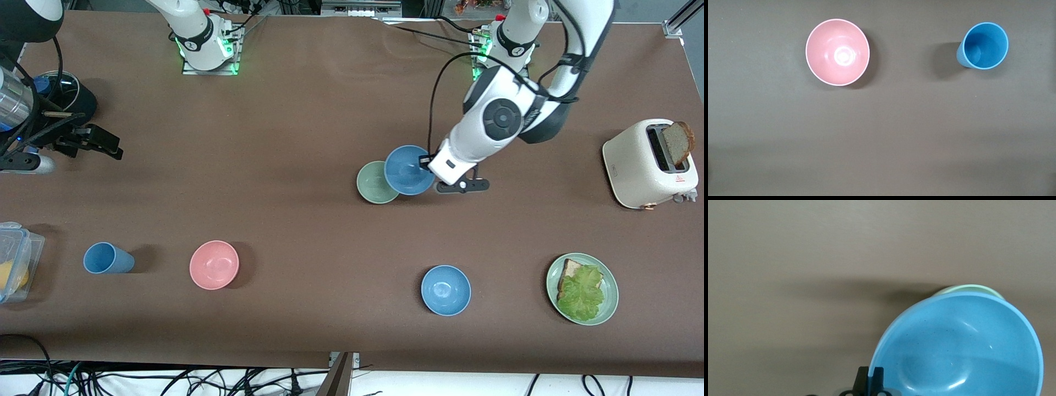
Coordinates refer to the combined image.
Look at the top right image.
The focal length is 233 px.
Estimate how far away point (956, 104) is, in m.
0.543
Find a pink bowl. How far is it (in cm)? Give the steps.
Pixel: (837, 52)
Endpoints: (837, 18), (837, 84)
Size in pixels = 84 - 18 = 66 px
Physical size ~ 13.5 cm
Distance from the camera = focal length * physical size / size in pixels = 233 * 13.5 / 66 = 47.7 cm
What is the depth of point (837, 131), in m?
0.565
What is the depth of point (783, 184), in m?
0.593
